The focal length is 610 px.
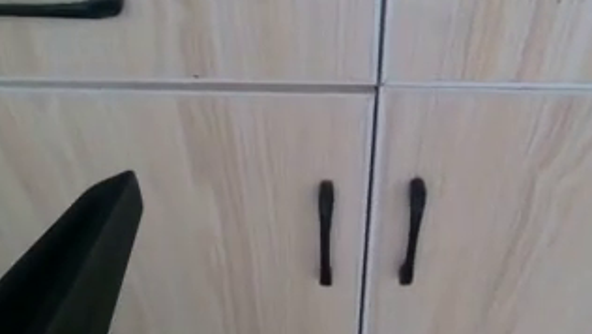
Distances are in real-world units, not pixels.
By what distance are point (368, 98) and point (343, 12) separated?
0.234ft

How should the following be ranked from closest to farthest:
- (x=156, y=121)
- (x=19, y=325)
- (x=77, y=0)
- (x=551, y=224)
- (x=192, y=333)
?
(x=19, y=325), (x=77, y=0), (x=156, y=121), (x=551, y=224), (x=192, y=333)

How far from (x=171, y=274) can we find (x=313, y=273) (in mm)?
141

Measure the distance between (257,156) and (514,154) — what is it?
0.668 ft

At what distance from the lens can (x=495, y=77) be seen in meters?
0.43

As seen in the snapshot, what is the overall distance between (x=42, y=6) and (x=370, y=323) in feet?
1.48

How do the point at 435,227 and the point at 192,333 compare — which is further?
the point at 192,333

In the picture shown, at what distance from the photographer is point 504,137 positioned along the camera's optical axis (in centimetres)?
46.7

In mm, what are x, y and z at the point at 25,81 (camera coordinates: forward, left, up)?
(443, 187, 58)

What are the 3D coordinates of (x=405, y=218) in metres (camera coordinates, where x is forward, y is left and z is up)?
(0.534, -0.098, -0.046)

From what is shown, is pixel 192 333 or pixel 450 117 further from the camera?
pixel 192 333

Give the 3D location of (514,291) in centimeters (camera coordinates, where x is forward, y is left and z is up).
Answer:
(61.4, -22.8, -13.0)

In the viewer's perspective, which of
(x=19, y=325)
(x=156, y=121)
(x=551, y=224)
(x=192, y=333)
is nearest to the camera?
(x=19, y=325)

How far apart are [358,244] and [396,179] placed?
90mm

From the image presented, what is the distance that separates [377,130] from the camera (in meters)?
0.46

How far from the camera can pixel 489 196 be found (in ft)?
1.68

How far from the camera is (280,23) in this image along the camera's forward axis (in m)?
0.40

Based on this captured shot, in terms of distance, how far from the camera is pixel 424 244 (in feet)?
1.83

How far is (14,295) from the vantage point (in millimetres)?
89

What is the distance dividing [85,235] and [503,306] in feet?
1.99

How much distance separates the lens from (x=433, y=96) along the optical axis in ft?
1.44

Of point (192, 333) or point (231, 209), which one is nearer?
point (231, 209)

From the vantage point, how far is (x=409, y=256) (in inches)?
21.67
